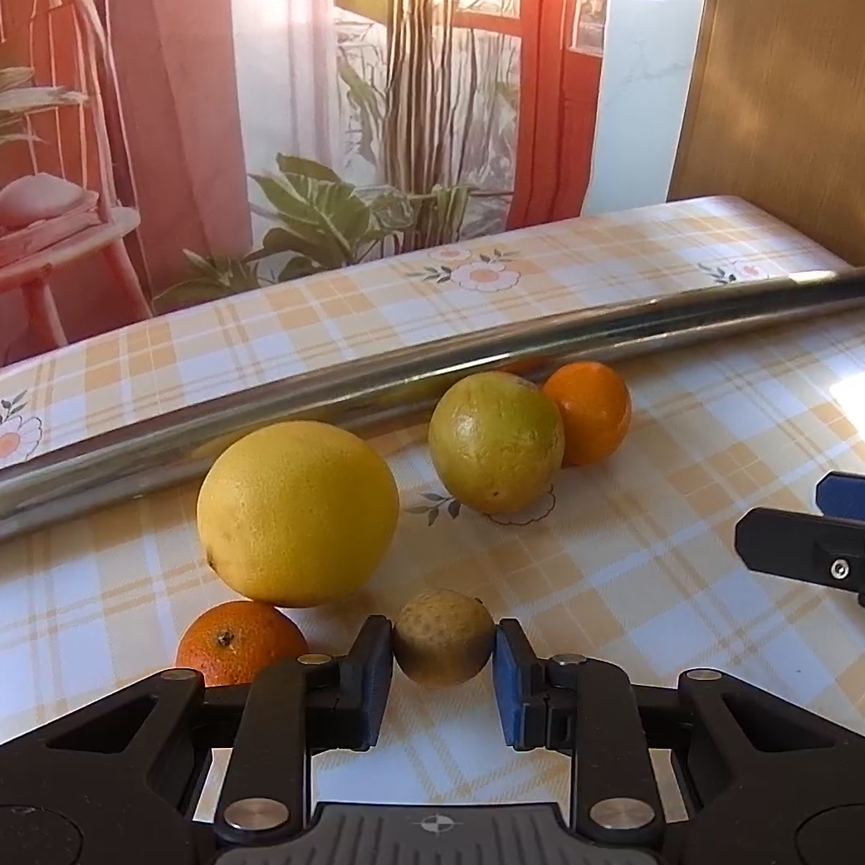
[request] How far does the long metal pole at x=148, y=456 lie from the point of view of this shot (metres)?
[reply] Its depth is about 0.206 m.
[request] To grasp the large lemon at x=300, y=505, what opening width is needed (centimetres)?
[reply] roughly 5.7 cm
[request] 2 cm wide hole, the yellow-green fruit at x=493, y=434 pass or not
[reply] nope
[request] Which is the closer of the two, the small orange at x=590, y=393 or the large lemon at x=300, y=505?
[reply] The large lemon, I think.
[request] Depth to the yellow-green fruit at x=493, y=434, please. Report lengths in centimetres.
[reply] That's 19.6 cm.
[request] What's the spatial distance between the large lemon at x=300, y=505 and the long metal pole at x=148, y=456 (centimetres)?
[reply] About 8.2 cm, straight-line.
